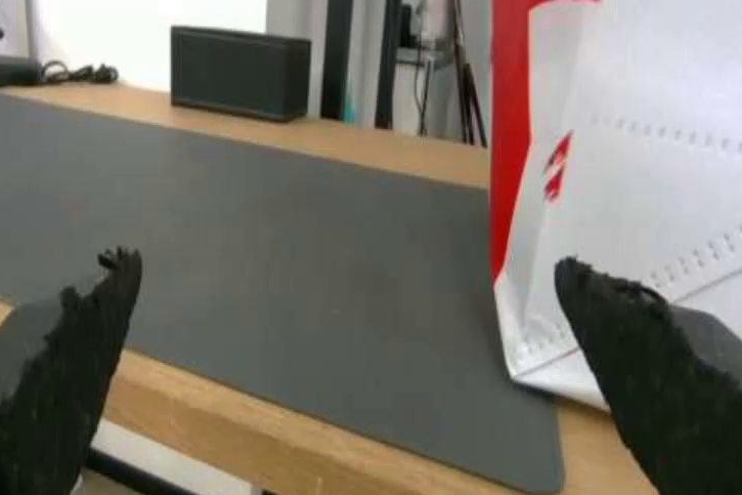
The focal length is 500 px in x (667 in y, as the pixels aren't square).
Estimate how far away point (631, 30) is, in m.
0.203
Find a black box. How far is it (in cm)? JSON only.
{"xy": [253, 75], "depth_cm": 77.2}
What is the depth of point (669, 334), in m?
0.092
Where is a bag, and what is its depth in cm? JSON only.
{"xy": [645, 72], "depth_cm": 20.3}
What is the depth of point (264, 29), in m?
0.877
